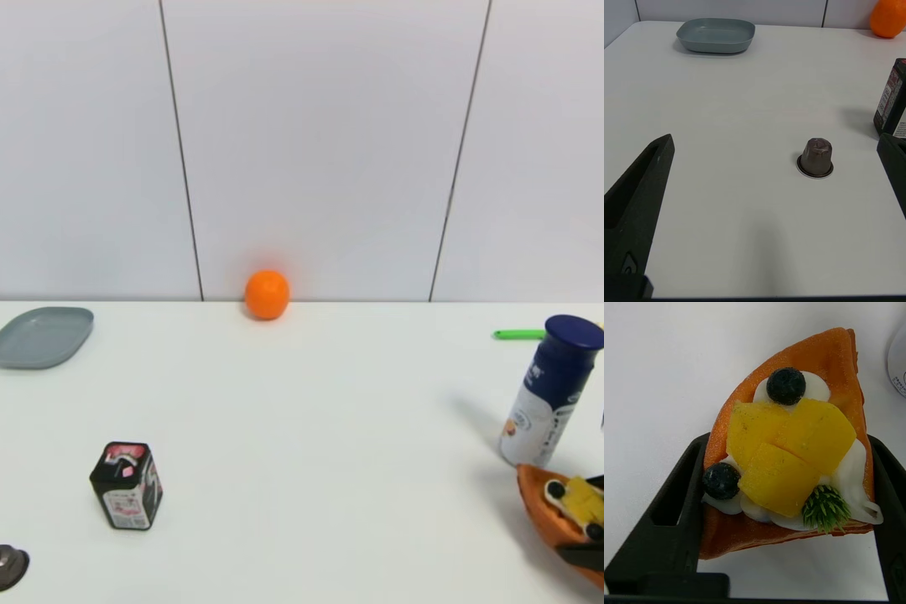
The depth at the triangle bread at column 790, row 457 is 3in.
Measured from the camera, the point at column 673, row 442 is 7in away.
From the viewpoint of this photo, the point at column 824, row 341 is 4in away.
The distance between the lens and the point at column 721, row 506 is 4in.
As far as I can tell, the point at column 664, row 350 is 7in from the camera.
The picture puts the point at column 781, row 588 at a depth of 6in.
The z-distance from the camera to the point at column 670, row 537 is 3in.
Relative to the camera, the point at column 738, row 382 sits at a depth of 7in.
